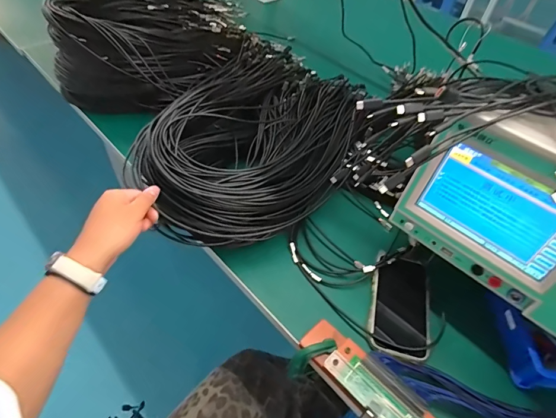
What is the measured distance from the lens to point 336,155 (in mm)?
609

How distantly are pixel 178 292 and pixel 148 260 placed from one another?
0.144 meters

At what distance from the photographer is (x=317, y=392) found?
2.362 feet

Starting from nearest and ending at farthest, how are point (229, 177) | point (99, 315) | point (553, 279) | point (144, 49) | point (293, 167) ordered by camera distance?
point (553, 279)
point (229, 177)
point (293, 167)
point (144, 49)
point (99, 315)

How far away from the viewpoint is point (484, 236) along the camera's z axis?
405 mm

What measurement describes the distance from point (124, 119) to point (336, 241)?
54.2cm

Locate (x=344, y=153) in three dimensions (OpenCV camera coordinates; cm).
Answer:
(11.5, -9.6, 61.3)

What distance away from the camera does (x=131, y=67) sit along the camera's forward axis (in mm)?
690

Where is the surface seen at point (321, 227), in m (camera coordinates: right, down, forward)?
(0.075, 0.032, 0.608)

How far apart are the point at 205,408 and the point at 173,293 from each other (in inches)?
25.19

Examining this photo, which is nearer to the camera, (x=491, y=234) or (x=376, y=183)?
(x=491, y=234)

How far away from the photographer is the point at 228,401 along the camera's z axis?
0.539 metres

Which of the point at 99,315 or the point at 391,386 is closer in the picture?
the point at 391,386

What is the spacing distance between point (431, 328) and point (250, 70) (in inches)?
22.41

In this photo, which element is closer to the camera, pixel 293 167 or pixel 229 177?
pixel 229 177

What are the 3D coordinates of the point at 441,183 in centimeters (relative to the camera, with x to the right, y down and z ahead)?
(19.4, -3.0, 41.9)

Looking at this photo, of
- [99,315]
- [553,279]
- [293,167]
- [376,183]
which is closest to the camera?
[553,279]

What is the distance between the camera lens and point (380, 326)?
688 mm

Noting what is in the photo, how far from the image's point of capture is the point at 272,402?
589mm

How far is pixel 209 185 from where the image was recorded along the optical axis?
1.562 feet

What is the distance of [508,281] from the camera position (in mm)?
399

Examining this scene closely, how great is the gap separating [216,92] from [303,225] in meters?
0.272

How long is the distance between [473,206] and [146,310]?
3.226ft
